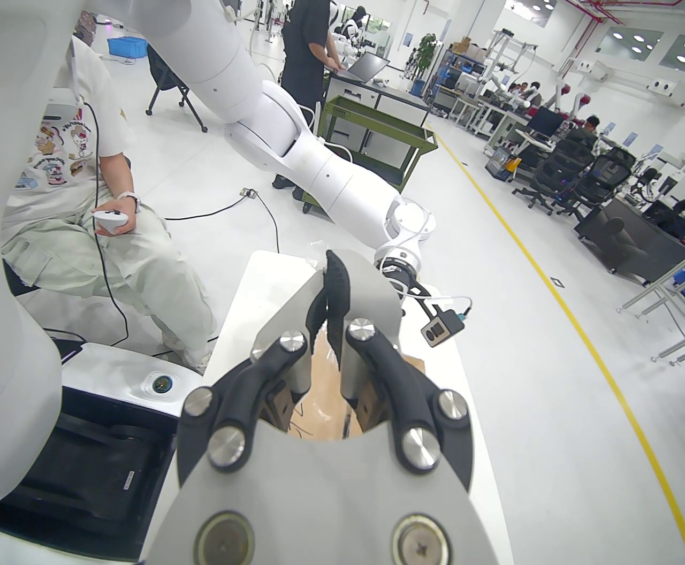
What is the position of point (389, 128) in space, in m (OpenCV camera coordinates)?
(0.342, -0.836, 1.442)

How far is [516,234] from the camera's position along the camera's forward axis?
2.59 metres

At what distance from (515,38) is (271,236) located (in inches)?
258.56

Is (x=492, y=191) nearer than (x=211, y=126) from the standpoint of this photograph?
No

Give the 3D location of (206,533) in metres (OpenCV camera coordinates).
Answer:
(-0.023, 0.049, 0.045)

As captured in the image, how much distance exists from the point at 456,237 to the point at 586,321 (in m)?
1.23

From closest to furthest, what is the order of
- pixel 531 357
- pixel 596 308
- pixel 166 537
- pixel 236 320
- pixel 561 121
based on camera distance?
pixel 166 537 < pixel 236 320 < pixel 531 357 < pixel 596 308 < pixel 561 121

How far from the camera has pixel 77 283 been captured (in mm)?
642

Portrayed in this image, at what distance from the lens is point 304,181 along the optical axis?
0.42 metres

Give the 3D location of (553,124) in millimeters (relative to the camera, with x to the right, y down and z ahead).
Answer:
(3086, -2056, 3233)

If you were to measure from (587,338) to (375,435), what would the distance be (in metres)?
2.62

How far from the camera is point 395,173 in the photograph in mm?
1791

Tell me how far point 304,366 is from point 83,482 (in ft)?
2.76

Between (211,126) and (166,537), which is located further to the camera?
(211,126)

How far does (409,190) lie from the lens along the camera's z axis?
2.62 meters

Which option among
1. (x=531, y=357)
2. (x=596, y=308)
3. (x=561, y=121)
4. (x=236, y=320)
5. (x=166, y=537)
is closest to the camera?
(x=166, y=537)

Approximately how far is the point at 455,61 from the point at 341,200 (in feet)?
20.47

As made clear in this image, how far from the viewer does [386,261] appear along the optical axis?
39.6 cm

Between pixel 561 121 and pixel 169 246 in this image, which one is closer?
pixel 169 246

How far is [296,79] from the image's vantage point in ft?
5.10

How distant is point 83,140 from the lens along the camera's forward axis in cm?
57.8

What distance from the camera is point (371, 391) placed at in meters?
0.08

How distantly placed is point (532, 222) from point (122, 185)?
3.77m
